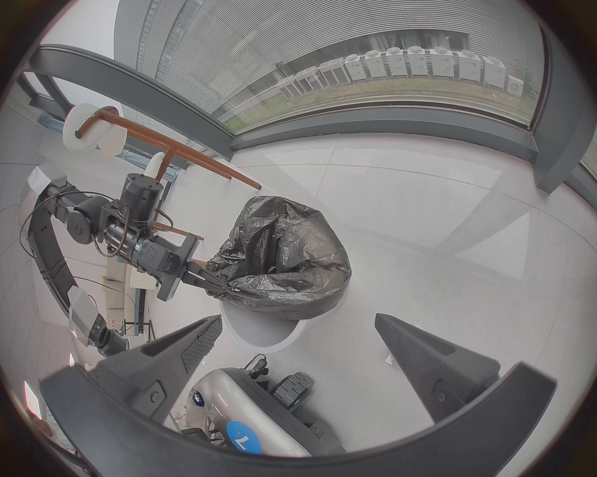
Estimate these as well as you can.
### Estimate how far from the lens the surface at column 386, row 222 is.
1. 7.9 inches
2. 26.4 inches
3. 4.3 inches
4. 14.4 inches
4

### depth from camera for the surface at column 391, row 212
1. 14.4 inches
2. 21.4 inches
1

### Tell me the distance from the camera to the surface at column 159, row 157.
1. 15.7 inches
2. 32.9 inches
1

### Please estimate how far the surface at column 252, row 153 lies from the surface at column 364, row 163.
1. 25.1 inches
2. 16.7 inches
1

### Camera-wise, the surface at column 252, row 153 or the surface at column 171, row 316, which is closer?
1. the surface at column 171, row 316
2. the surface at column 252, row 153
2

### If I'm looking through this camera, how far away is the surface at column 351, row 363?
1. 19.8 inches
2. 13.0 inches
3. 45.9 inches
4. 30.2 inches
2

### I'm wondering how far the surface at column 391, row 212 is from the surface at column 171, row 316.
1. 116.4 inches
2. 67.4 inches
2

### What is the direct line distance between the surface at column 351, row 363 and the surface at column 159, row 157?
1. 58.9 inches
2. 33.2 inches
2

